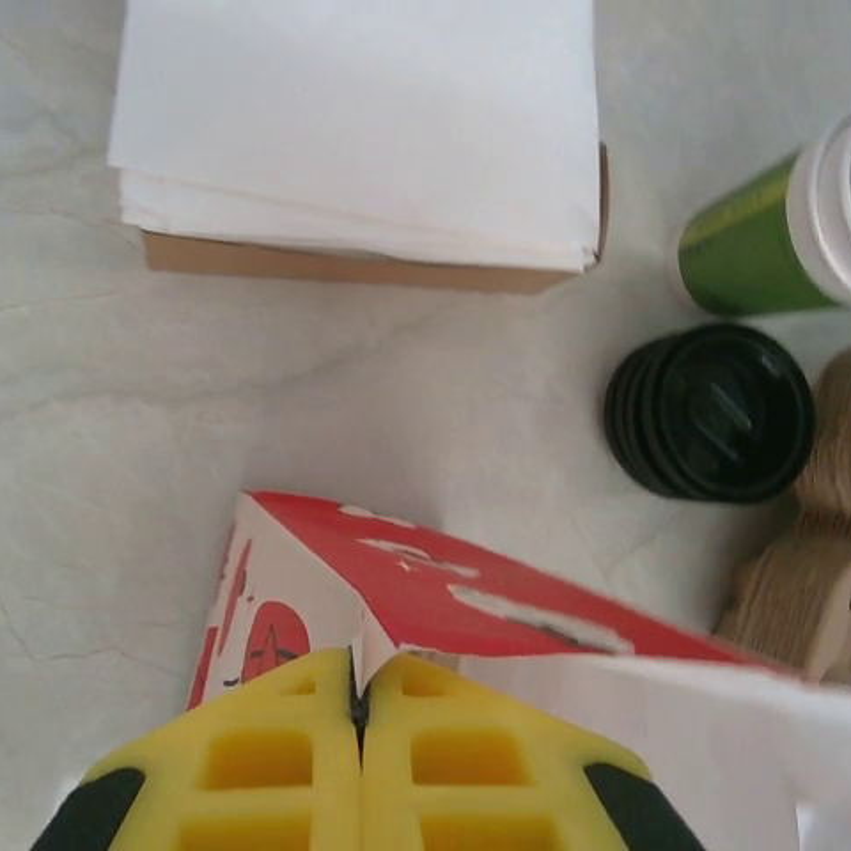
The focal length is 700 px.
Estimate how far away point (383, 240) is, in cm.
29.5
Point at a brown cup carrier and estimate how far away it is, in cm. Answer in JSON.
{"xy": [823, 603], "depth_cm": 31.2}
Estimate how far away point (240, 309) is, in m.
0.338
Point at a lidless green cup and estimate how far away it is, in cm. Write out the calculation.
Position in the image: (738, 266)
Edges: (730, 192), (760, 314)
Span in the image = sqrt((760 - 730)**2 + (314 - 192)**2) = 126 px
Actual span ~ 6.4 cm
Distance from the camera = focal length * actual span / span in the image = 700 * 6.4 / 126 = 35.6 cm
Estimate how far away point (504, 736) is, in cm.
6.8
